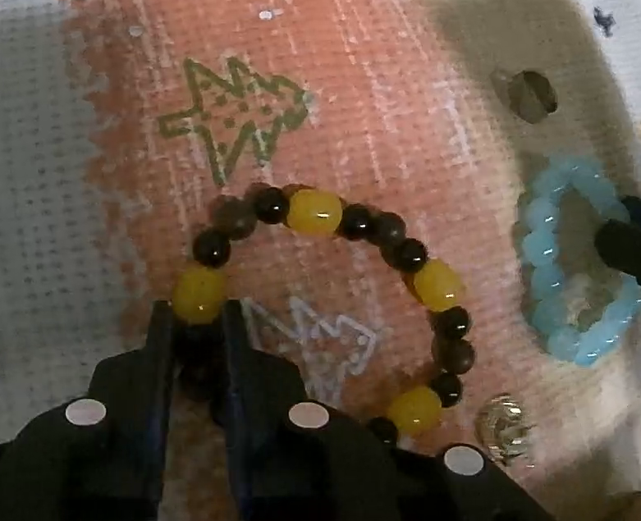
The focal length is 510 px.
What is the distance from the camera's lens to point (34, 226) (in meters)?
0.112

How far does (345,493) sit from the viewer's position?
0.068m

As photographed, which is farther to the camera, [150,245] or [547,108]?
[547,108]

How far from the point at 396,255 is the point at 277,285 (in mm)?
34

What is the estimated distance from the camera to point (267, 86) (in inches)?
5.45

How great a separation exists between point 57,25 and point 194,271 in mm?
85

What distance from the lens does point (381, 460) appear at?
0.248 ft

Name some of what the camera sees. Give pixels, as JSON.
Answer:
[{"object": "yellow-and-dark bracelet", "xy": [433, 285]}]

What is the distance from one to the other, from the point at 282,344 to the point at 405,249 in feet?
0.138

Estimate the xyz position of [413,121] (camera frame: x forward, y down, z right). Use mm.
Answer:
(152, -42, 30)

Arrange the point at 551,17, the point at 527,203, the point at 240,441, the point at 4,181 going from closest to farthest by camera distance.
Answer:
the point at 240,441, the point at 4,181, the point at 527,203, the point at 551,17

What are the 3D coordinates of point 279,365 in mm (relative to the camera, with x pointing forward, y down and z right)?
(100, 21, -8)

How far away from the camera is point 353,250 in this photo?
0.138 meters

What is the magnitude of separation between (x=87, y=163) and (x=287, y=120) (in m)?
0.057

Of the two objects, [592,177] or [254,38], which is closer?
[254,38]

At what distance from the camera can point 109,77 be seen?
125 millimetres

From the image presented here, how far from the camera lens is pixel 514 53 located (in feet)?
0.568

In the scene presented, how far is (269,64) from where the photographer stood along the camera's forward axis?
0.459 feet
